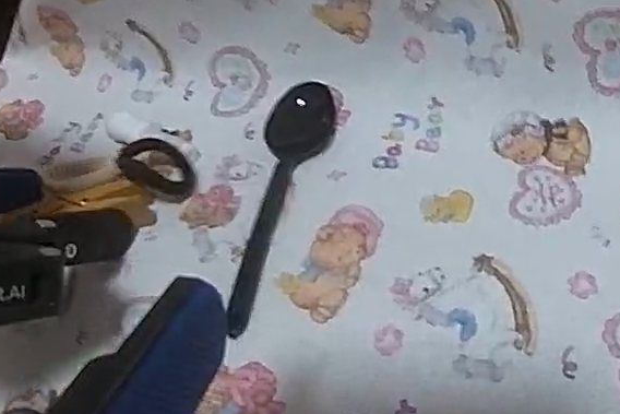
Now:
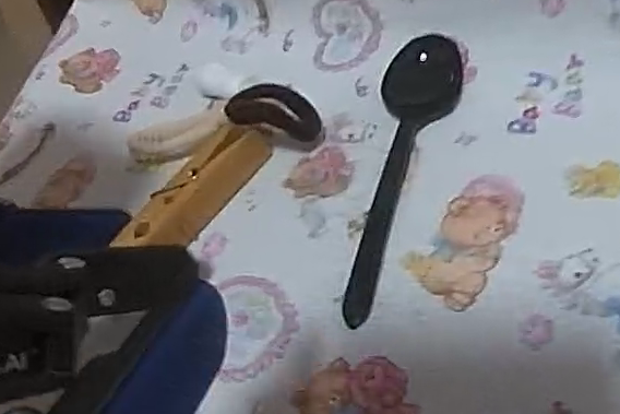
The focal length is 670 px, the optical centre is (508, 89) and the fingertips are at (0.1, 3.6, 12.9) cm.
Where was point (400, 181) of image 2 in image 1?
[277, 212]
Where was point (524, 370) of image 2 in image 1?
[376, 373]
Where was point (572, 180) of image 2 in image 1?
[426, 208]
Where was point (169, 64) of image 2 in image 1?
[87, 114]
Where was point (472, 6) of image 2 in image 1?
[345, 55]
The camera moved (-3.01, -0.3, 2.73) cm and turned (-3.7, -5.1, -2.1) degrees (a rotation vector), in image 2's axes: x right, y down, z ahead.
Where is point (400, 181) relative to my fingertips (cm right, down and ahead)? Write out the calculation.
In image 1: (277, 212)
Lens distortion: too large to triangulate
Estimated depth ≈ 21.4 cm
Right of the camera = (x - centre x) × depth / focal length = (400 - 508) × 21.4 / 670 = -3.4 cm
Down from the camera = (y - centre y) × depth / focal length = (181 - 89) × 21.4 / 670 = 2.9 cm
From the fingertips = (right, down, depth) - fingertips = (-3.4, 2.9, 21.4) - (0.1, 3.6, 12.9) = (-3.5, -0.7, 8.5) cm
Would the fingertips close on that exact spot? no
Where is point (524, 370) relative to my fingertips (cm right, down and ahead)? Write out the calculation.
In image 1: (376, 373)
Lens distortion: too large to triangulate
Estimated depth ≈ 16.7 cm
Right of the camera ≈ 0.4 cm
Down from the camera ≈ 7.5 cm
From the fingertips = (right, down, depth) - fingertips = (0.4, 7.5, 16.7) - (0.1, 3.6, 12.9) = (0.3, 3.9, 3.8) cm
Would the fingertips close on that exact spot? no
